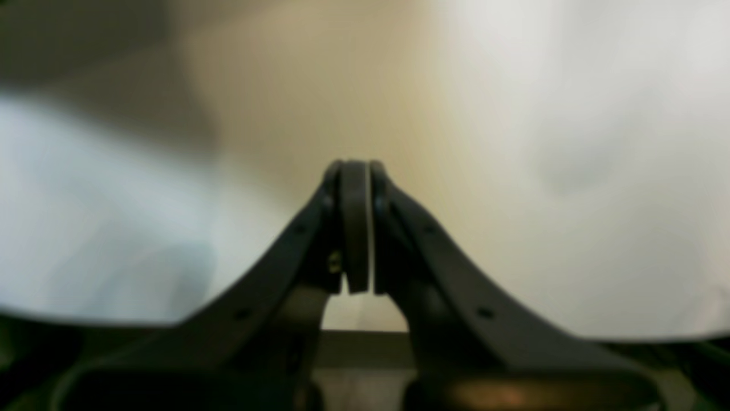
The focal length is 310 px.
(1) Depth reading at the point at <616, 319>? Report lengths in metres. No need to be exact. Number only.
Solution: 0.24
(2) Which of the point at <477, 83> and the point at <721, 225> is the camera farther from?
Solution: point at <721, 225>
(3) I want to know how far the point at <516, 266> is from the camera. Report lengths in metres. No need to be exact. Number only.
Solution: 0.23
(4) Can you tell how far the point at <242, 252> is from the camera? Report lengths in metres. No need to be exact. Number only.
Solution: 0.20
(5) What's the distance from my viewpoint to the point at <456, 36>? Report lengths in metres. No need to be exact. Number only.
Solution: 0.20
